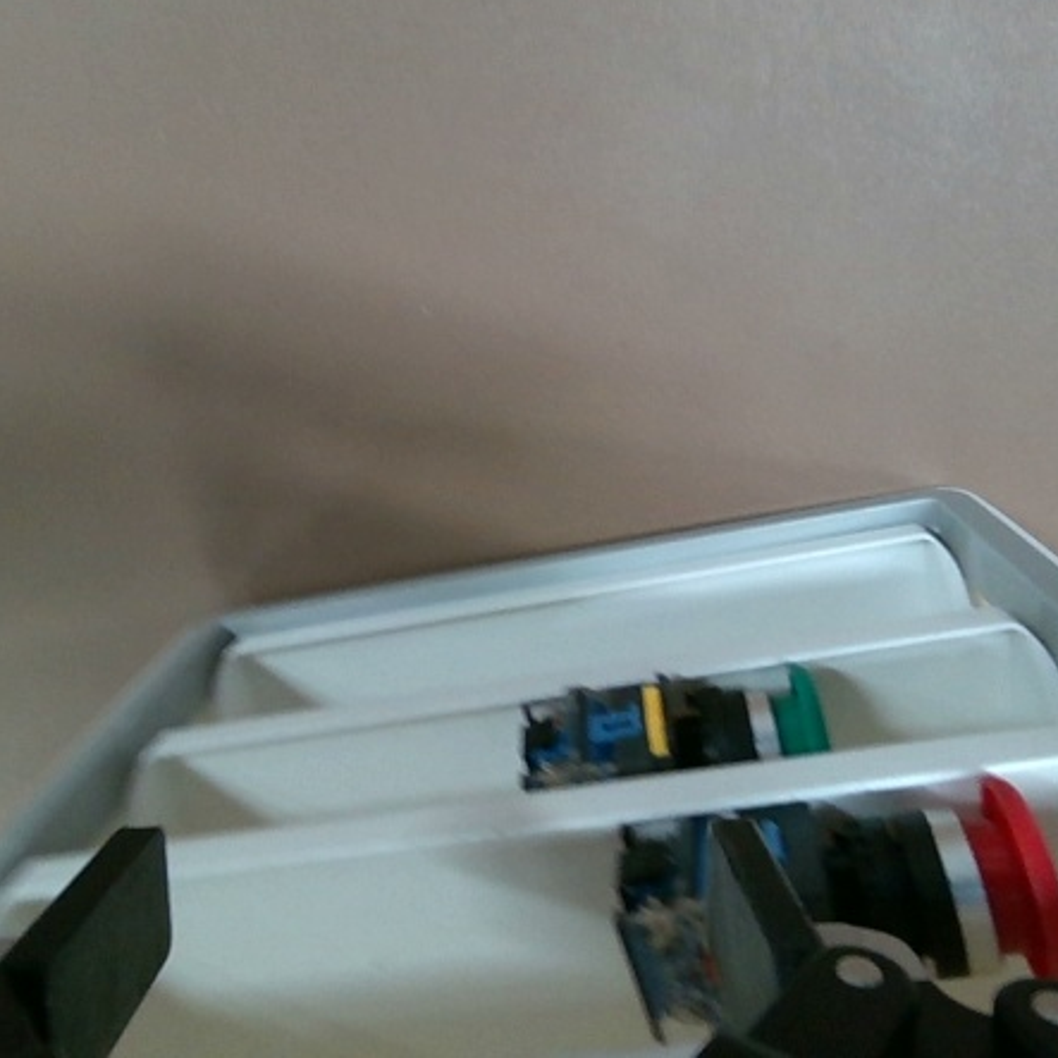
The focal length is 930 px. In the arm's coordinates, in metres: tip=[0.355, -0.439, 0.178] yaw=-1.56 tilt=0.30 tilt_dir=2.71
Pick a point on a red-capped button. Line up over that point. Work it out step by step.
Red-capped button: pixel (920, 877)
Going straight down, the gripper lands at: (533, 493)
Offset right in the image ≈ 0.083 m
Offset up in the image ≈ -0.004 m
Image right, in the arm's axes = (cos(yaw), sin(yaw)) = (cos(-1.56), sin(-1.56)) = (0.011, -1.000)
Image up, in the arm's axes = (-sin(yaw), cos(yaw)) = (1.000, 0.011)
Move = offset right · image right + offset up · image up = 0.083 · (0.011, -1.000) + (-0.004) · (1.000, 0.011) = (-0.003, -0.083) m
New position = tip + move = (0.355, -0.439) + (-0.003, -0.083) = (0.352, -0.522) m
Distance to move = √((-0.003)² + (-0.083)²) = 0.083 m
Lined up before moving (within 0.02 m)? 0.083 ≥ 0.02, so no
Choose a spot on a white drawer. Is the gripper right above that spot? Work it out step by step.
White drawer: pixel (445, 868)
Going straight down, the gripper lands at: (533, 493)
Offset right in the image ≈ -0.004 m
Offset up in the image ≈ -0.022 m
Image right, in the arm's axes = (cos(yaw), sin(yaw)) = (cos(-1.56), sin(-1.56)) = (0.011, -1.000)
Image up, in the arm's axes = (-sin(yaw), cos(yaw)) = (1.000, 0.011)
Move = offset right · image right + offset up · image up = -0.004 · (0.011, -1.000) + (-0.022) · (1.000, 0.011) = (-0.022, 0.004) m
New position = tip + move = (0.355, -0.439) + (-0.022, 0.004) = (0.333, -0.435) m
Distance to move = √((-0.022)² + 0.004²) = 0.022 m
Lined up (within 0.02 m)? 0.022 ≥ 0.02, so no
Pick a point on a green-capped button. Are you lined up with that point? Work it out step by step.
Green-capped button: pixel (684, 729)
Going straight down, the gripper lands at: (533, 493)
Offset right in the image ≈ 0.047 m
Offset up in the image ≈ -0.019 m
Image right, in the arm's axes = (cos(yaw), sin(yaw)) = (cos(-1.56), sin(-1.56)) = (0.011, -1.000)
Image up, in the arm's axes = (-sin(yaw), cos(yaw)) = (1.000, 0.011)
Move = offset right · image right + offset up · image up = 0.047 · (0.011, -1.000) + (-0.019) · (1.000, 0.011) = (-0.018, -0.047) m
New position = tip + move = (0.355, -0.439) + (-0.018, -0.047) = (0.337, -0.486) m
Distance to move = √((-0.018)² + (-0.047)²) = 0.050 m
Lined up (within 0.02 m)? 0.050 ≥ 0.02, so no
